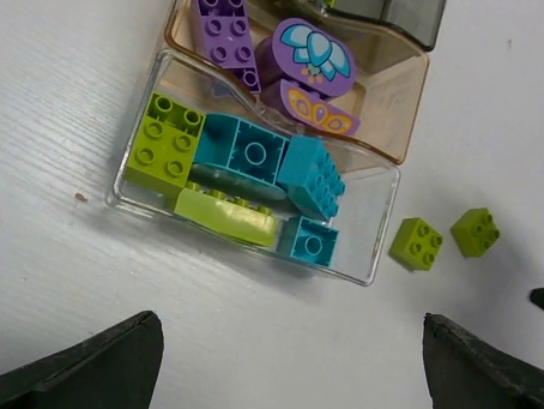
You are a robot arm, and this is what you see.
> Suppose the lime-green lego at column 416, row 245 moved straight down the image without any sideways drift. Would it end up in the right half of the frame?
Yes.
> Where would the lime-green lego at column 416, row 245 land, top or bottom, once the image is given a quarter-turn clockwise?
Bottom.
